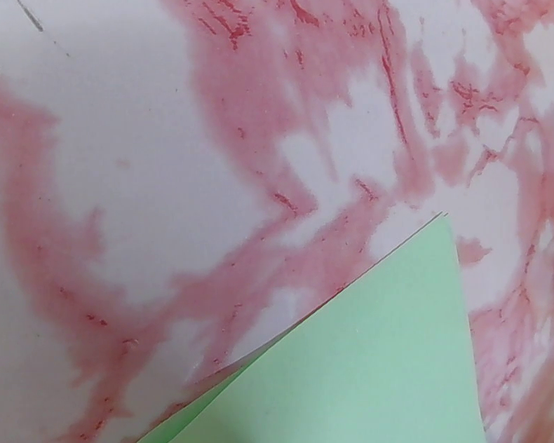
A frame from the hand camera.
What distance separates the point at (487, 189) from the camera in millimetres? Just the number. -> 129
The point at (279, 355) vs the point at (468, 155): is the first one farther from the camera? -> No
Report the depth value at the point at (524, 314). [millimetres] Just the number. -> 152
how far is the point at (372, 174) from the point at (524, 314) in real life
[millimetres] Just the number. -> 97
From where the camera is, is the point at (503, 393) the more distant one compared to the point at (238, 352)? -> Yes
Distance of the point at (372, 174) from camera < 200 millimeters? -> Yes
